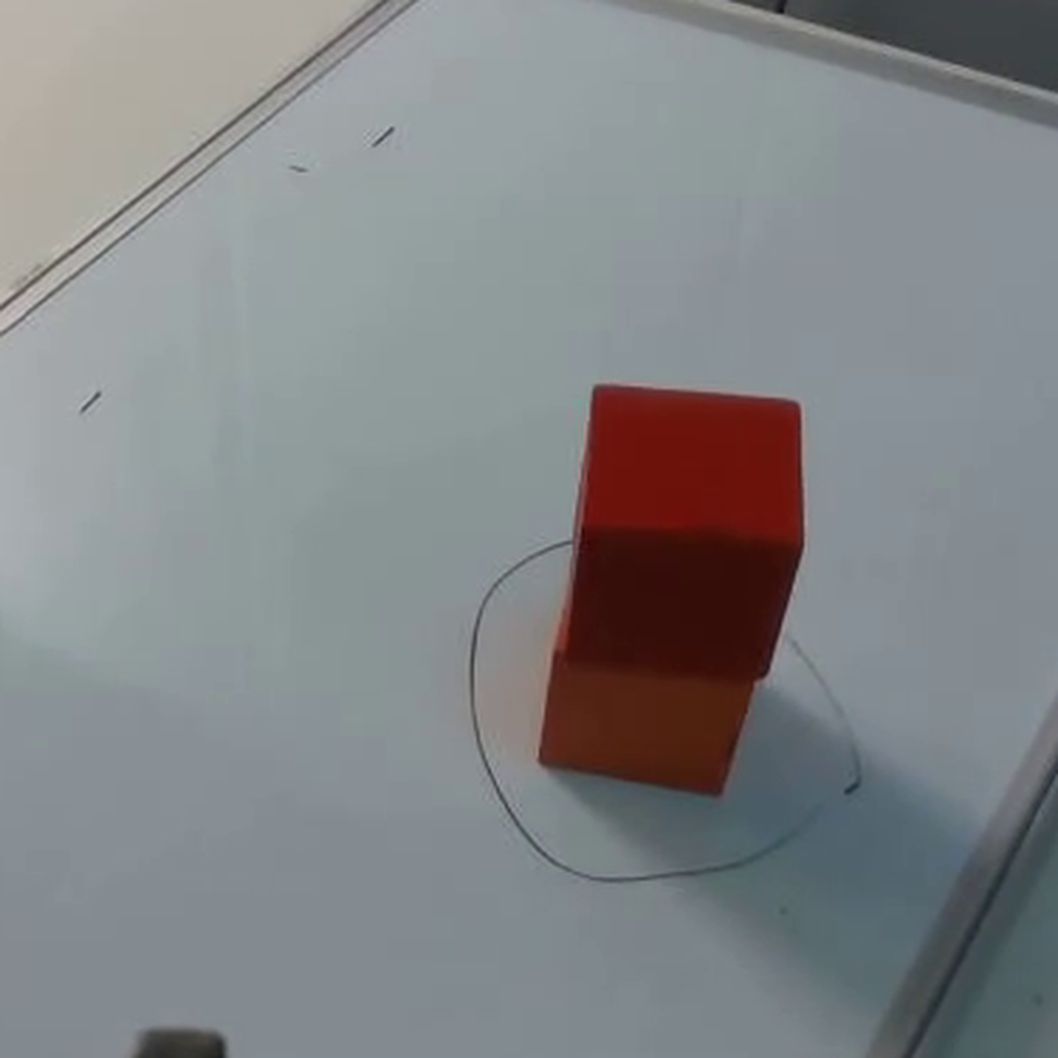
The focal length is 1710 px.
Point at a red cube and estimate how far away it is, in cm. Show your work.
Position in the image: (686, 548)
Endpoints: (677, 671), (702, 393)
Apparent size = sqrt((702 - 677)^2 + (671 - 393)^2) = 279 px
Real size ≈ 6.8 cm
Distance from the camera = focal length * real size / apparent size = 1710 * 6.8 / 279 = 41.7 cm
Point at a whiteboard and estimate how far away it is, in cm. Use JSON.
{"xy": [55, 743], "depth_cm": 48.8}
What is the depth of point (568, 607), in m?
0.420
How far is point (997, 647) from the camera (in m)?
0.494
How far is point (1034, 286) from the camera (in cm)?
59.9
